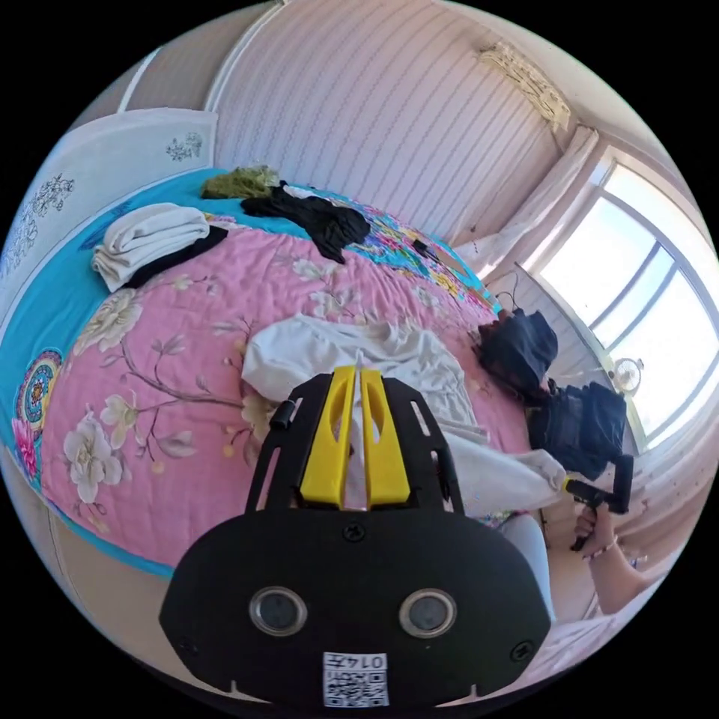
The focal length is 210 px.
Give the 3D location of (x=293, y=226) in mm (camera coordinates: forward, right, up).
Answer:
(742, -290, 588)

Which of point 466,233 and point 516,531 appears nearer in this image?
point 516,531

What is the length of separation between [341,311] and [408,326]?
0.224 metres

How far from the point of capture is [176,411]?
9.21 inches

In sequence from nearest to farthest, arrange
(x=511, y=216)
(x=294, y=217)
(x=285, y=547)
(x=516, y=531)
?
1. (x=285, y=547)
2. (x=516, y=531)
3. (x=294, y=217)
4. (x=511, y=216)

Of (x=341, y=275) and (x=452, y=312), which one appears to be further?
(x=452, y=312)

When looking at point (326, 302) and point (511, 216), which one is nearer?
point (326, 302)

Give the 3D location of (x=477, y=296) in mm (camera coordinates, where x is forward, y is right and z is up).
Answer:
(1243, 764, 474)

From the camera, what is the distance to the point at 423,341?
54.0 cm

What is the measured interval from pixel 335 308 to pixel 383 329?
13.5 centimetres

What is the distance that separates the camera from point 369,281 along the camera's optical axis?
67.4cm

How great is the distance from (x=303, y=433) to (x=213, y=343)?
0.349 meters

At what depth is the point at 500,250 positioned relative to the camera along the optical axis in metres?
1.763

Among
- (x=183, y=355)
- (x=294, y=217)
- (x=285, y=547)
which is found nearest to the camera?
(x=285, y=547)

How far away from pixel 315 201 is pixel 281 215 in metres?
0.369

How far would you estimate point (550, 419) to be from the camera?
55.4 centimetres

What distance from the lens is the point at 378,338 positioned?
52.5cm

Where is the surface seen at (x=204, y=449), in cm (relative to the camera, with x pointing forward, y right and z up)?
(23.2, -21.9, -11.3)

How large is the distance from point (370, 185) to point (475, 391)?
190.5 centimetres

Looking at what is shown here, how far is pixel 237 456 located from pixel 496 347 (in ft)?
2.527

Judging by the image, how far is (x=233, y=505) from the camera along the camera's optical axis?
0.211 m

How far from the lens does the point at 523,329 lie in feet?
2.031

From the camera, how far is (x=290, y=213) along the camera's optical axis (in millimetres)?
763
